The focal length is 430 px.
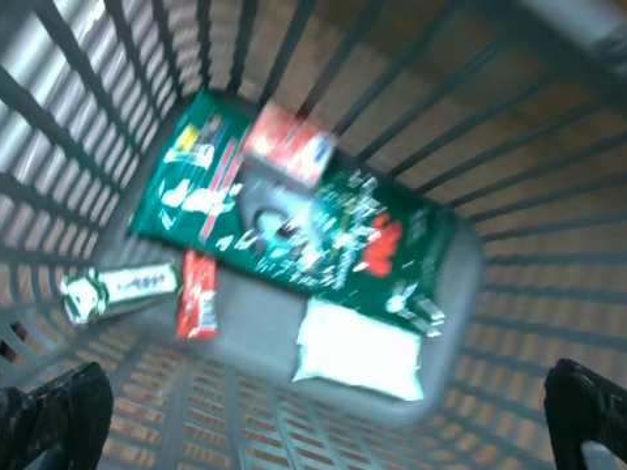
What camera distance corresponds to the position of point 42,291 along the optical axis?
0.903 ft

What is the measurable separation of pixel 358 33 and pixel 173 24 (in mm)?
124

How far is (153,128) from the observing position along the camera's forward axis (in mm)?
360

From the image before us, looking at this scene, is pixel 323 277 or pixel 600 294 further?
pixel 323 277

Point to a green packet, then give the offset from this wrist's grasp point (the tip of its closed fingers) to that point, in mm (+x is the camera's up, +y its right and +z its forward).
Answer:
[305, 222], offset (46, -11, 306)

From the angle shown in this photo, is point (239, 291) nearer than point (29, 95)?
No

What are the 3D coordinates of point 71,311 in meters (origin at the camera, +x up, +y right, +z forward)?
(-0.053, -0.166, 0.297)

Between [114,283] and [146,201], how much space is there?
0.078 metres

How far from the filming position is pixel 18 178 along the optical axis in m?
0.214

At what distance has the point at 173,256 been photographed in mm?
379

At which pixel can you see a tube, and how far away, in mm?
(122, 290), 323 mm

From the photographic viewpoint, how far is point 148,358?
0.978ft

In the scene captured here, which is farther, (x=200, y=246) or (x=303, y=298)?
(x=303, y=298)

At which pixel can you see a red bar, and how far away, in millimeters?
[200, 294], 371 millimeters

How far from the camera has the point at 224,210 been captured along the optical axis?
378 mm

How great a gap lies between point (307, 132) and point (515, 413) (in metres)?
0.304

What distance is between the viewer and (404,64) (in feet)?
0.992

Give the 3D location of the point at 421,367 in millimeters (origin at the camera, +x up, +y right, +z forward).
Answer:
(-136, 110, 428)

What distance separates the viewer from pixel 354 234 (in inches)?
16.35

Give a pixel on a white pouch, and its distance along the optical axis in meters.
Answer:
[362,345], 0.407 meters

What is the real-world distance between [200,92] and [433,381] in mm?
361
